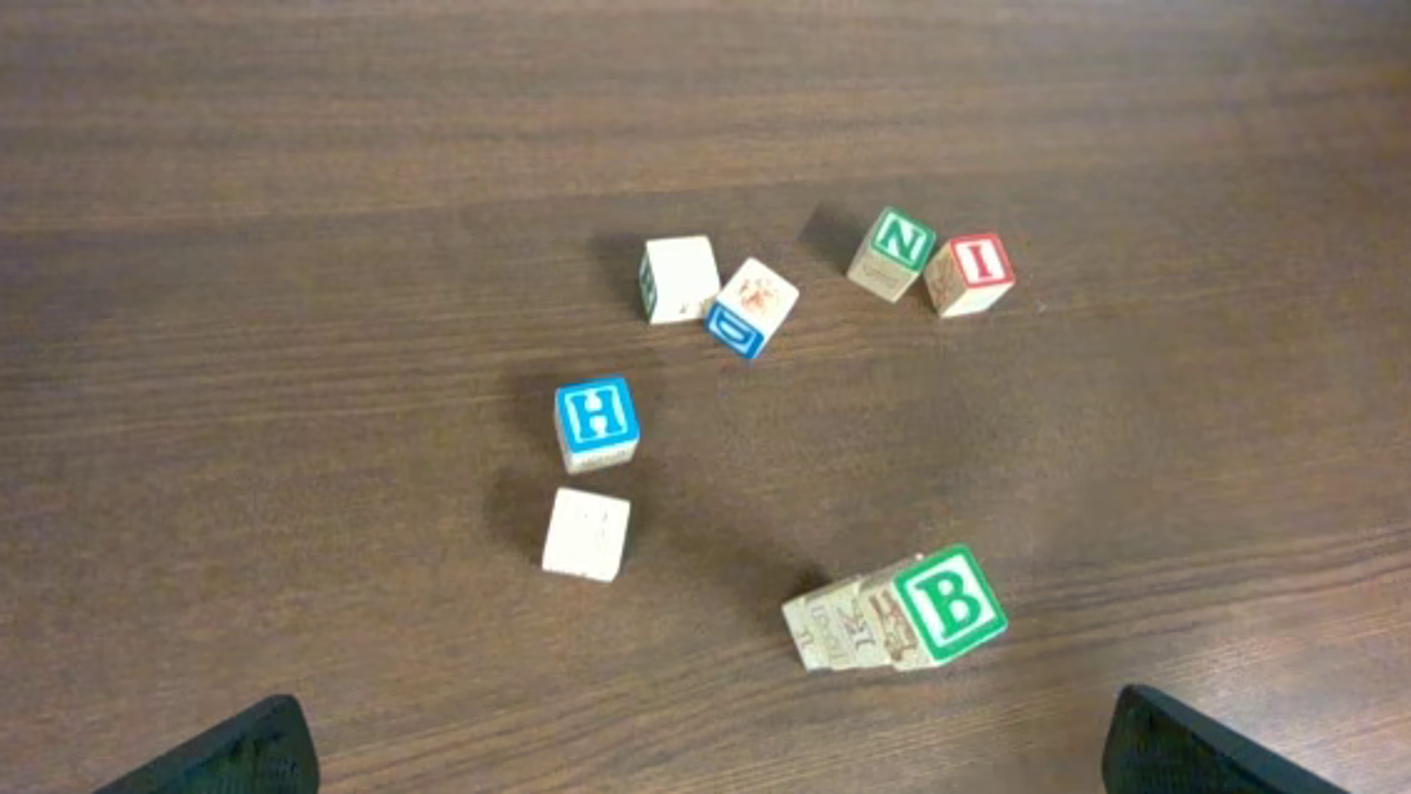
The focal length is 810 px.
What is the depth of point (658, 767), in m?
0.334
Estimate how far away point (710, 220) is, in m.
0.426
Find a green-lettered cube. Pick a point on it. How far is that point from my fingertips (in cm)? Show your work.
Where the fingertips would meet: at (707, 736), depth ~ 9.5 cm
Green-lettered cube: at (899, 240), depth ~ 40.9 cm
Forward = object depth - fingertip depth = 40.9 - 9.5 = 31.4 cm
Right of the fingertips ~ 9.4 cm
Down from the fingertips ~ -14.0 cm
Total distance = sqrt(forward**2 + right**2 + down**2) = sqrt(31.4**2 + 9.4**2 + (-14.0)**2) = 35.6 cm
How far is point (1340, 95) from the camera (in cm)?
57.6
